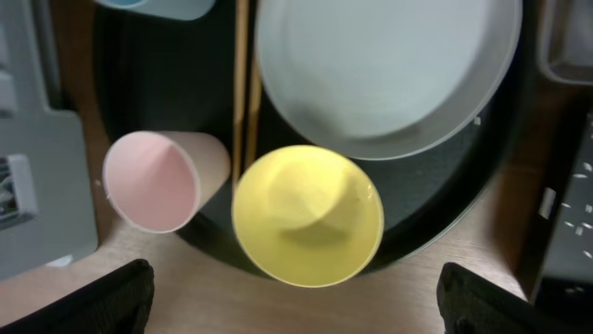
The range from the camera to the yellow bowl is 11.1 in.
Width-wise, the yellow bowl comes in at 4.7 in.
